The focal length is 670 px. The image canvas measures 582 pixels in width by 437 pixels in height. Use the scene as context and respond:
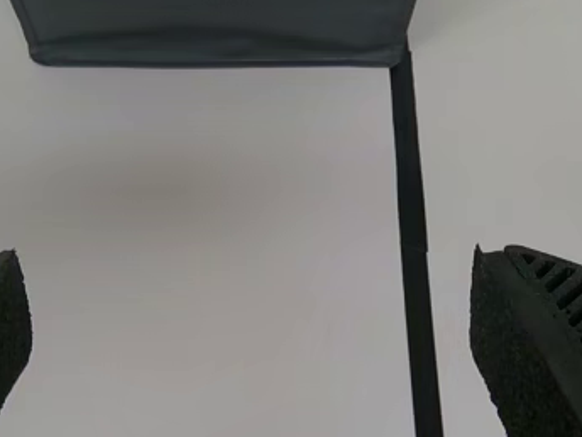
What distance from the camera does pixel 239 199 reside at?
48.3 cm

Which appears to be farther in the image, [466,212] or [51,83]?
[51,83]

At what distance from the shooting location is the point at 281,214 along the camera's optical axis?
0.479 m

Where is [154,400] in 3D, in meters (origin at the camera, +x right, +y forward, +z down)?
(-0.086, 0.419, 0.115)

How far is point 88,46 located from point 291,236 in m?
0.217

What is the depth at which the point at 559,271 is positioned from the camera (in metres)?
0.102

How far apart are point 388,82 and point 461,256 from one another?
0.156m

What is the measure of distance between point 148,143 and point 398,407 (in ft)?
0.857

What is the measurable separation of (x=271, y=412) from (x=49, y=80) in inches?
12.14

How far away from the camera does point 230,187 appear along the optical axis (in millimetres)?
487

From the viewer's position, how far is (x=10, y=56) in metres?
0.532

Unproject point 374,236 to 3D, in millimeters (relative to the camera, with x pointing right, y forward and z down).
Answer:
(60, 474, 13)

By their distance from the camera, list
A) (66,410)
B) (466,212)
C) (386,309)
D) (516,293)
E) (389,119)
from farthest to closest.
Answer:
1. (389,119)
2. (466,212)
3. (386,309)
4. (66,410)
5. (516,293)

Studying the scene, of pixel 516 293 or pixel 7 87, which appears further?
pixel 7 87

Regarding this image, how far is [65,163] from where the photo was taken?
491 mm

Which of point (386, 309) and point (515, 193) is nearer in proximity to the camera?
point (386, 309)

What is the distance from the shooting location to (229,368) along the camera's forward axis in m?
0.429

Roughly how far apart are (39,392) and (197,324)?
107 millimetres

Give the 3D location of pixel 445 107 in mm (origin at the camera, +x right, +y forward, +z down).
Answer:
(122, 524, -87)

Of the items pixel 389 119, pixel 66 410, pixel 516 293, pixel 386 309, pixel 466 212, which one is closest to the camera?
pixel 516 293

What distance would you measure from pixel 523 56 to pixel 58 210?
388mm

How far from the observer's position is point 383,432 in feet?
1.361

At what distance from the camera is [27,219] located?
0.470 meters
